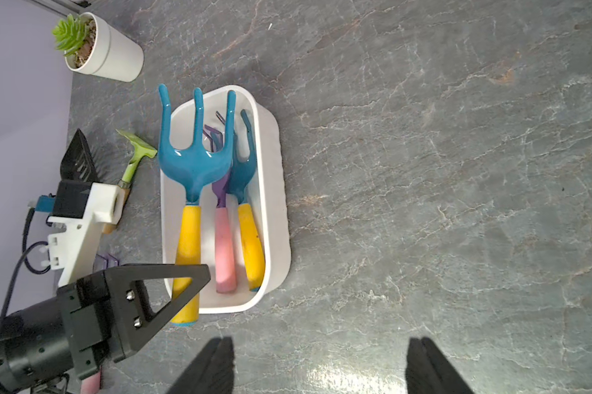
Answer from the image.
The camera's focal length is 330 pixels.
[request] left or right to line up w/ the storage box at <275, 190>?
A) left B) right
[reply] A
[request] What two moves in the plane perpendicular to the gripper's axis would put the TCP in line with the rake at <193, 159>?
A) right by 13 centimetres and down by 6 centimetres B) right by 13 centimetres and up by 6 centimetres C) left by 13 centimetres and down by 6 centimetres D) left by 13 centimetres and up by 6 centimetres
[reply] C
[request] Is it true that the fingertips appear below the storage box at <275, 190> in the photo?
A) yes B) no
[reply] A
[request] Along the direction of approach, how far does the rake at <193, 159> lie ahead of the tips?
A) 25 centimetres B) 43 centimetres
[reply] A
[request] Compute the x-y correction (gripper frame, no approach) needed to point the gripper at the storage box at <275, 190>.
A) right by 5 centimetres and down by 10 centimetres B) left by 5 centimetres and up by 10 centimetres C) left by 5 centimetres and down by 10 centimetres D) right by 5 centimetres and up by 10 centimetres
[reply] C
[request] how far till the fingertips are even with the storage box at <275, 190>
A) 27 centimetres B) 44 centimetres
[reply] A
